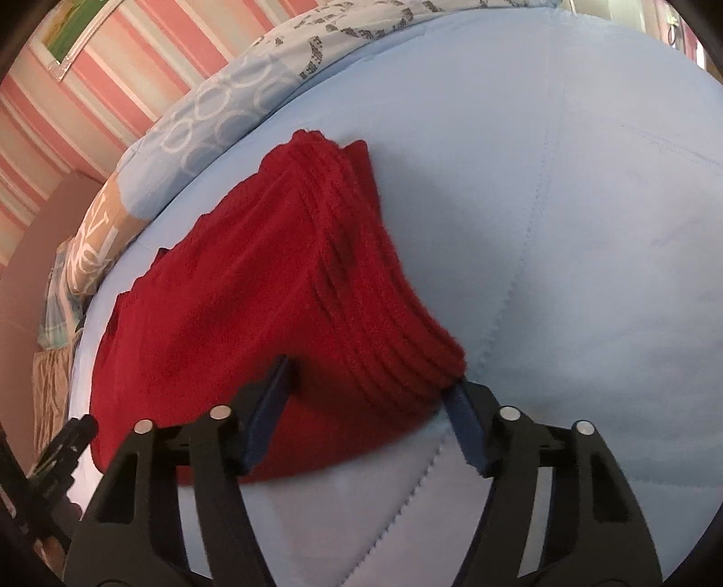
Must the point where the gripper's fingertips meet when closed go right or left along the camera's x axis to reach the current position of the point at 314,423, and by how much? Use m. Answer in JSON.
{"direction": "left", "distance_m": 0.023}

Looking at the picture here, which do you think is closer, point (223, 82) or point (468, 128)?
point (468, 128)

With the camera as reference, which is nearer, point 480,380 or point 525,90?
point 480,380

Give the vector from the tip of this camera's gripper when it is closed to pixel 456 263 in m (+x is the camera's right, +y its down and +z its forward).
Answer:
(0.048, -0.050, 0.010)

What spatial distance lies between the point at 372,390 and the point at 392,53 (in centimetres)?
52.4

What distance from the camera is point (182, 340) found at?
0.538 ft

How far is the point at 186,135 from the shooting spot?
16.88 inches

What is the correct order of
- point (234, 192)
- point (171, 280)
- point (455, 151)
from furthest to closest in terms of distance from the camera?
1. point (234, 192)
2. point (171, 280)
3. point (455, 151)

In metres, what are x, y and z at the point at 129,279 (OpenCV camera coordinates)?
(-0.491, -0.019, 0.436)

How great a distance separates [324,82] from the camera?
1.326 feet

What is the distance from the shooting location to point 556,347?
0.10 meters

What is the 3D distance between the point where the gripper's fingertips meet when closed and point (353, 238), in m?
0.06

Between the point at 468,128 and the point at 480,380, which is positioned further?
the point at 468,128

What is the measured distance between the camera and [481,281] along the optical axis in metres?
0.13

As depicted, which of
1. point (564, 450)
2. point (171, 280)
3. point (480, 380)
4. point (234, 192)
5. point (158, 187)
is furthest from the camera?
point (158, 187)

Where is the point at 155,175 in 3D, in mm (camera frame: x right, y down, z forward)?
(-463, -253, 459)

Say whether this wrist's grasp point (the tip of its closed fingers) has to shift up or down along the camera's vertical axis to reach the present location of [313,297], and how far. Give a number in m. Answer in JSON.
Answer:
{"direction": "up", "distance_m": 0.032}

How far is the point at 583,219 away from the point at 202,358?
24.2 cm

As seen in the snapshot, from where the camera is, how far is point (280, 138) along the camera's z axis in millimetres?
341

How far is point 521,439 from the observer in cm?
6.0

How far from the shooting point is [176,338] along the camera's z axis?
0.17 meters

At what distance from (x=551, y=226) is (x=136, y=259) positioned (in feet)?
2.27

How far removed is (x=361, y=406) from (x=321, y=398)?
0.060 feet

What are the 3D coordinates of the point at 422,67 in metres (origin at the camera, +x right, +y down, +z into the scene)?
(0.081, -0.293, 0.278)

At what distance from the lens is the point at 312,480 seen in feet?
0.38

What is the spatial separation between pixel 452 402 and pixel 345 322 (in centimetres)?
5.3

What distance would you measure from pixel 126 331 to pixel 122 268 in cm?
47.9
